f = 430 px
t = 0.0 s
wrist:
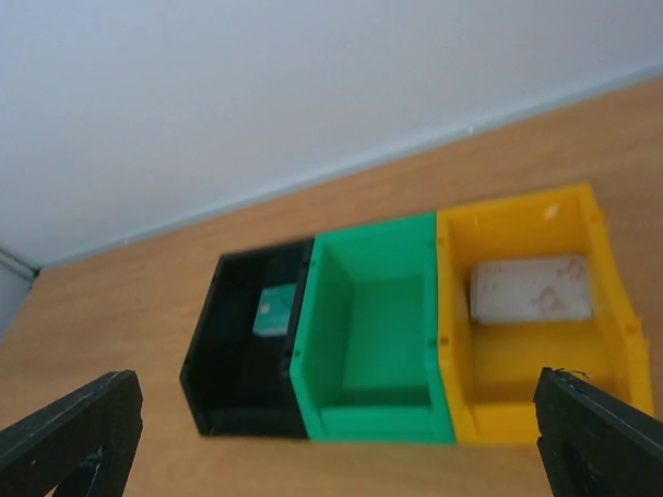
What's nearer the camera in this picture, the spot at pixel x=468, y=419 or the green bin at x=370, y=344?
The spot at pixel x=468, y=419

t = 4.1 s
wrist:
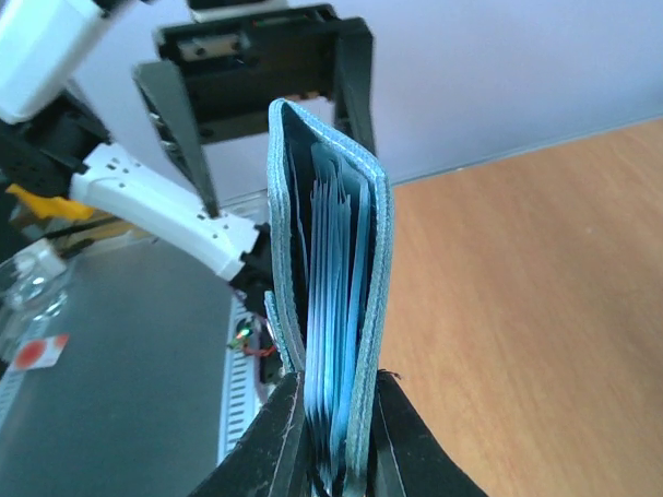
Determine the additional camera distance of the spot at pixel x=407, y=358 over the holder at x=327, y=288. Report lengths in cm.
43.3 centimetres

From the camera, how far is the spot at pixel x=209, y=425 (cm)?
52.8 centimetres

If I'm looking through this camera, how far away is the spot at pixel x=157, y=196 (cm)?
45.9 centimetres

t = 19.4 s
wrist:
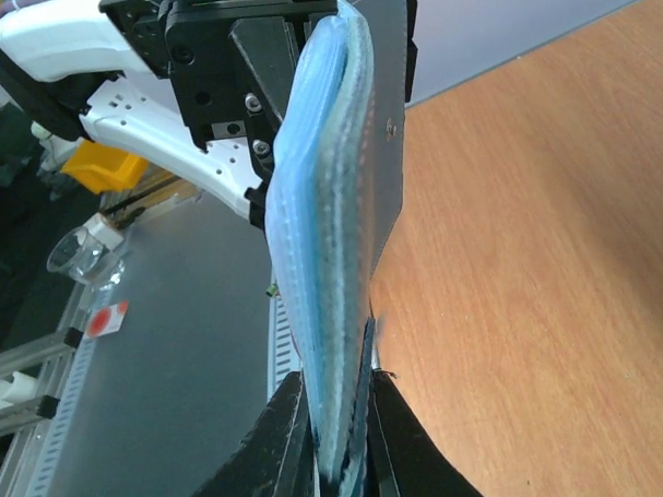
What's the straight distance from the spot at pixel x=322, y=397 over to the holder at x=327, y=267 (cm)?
2.1 centimetres

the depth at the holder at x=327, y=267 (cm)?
6.7 centimetres

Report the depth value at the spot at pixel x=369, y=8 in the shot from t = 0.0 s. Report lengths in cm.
44.1 centimetres

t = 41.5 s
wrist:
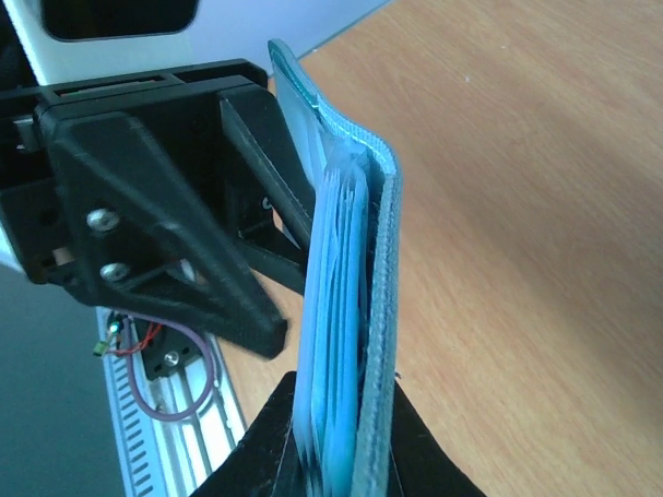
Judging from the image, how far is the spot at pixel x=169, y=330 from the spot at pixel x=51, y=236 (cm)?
34.3 centimetres

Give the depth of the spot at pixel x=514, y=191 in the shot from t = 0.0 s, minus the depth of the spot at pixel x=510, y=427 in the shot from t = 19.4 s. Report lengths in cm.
10.0 centimetres

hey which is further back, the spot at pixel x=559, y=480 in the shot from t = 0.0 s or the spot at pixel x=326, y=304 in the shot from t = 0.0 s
The spot at pixel x=326, y=304 in the shot from t = 0.0 s

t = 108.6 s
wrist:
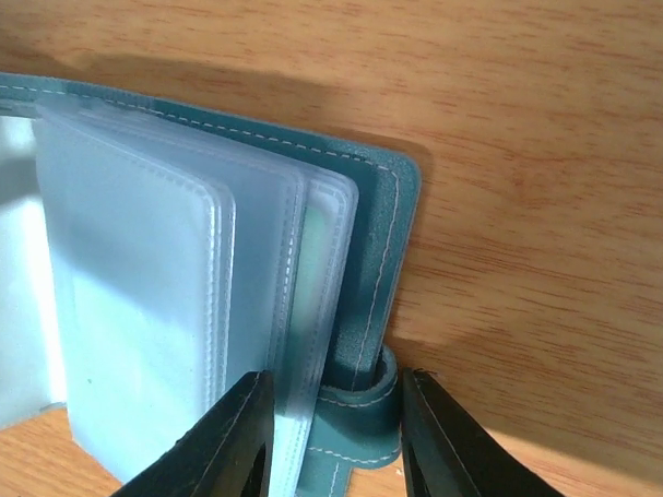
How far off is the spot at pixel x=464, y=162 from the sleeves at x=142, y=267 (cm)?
6.3 centimetres

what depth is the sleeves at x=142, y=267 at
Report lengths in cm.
8.2 centimetres

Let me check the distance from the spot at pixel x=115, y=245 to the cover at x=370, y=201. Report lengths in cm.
5.0 centimetres

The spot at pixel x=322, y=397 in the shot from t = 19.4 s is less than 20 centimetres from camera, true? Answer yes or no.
Yes

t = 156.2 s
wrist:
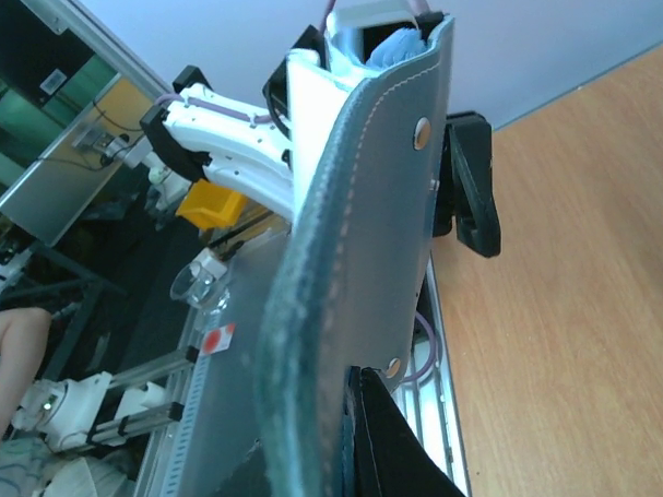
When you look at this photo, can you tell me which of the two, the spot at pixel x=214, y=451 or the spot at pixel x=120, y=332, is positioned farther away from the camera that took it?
The spot at pixel x=120, y=332

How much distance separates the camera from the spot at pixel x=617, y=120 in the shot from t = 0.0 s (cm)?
44.5 centimetres

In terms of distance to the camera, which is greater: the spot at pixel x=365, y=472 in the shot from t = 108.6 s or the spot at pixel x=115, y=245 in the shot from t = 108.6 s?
The spot at pixel x=365, y=472 in the shot from t = 108.6 s

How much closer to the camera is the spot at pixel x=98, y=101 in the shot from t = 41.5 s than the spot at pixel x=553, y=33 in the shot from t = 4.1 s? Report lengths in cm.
54.4 centimetres

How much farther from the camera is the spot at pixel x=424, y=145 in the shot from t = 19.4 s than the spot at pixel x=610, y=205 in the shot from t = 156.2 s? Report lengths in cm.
9.4 centimetres

